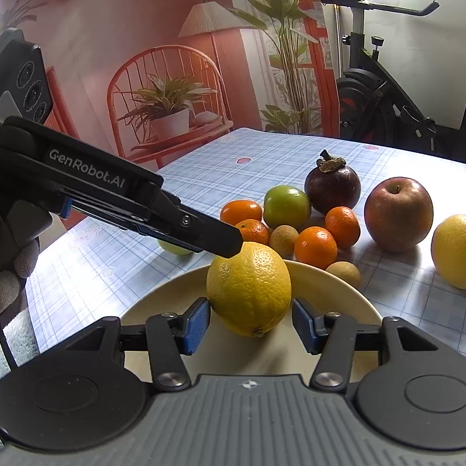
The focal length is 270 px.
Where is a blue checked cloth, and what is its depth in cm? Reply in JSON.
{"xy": [99, 269], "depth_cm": 29.6}
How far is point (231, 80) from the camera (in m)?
0.87
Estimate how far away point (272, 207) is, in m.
0.26
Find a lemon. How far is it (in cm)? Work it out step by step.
Pixel: (248, 287)
Edge pixels: (233, 256), (271, 328)
Size in pixels = sqrt((271 - 233)**2 + (328 - 256)**2) = 81 px
Actual size ~ 4.4 cm
Depth = focal length * actual size / size in pixels = 270 * 4.4 / 81 = 14.7 cm
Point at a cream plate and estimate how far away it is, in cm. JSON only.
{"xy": [224, 351], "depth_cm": 17.4}
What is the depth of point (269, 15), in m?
0.77
